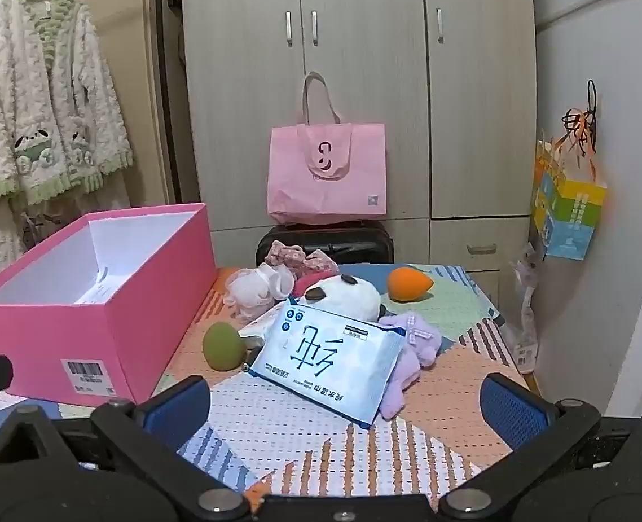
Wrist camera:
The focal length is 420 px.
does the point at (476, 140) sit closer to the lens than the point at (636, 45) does no
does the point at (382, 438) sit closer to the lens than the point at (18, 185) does yes
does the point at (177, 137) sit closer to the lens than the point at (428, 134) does no
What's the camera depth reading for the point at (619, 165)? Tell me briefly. Roughly 71.5 centimeters.
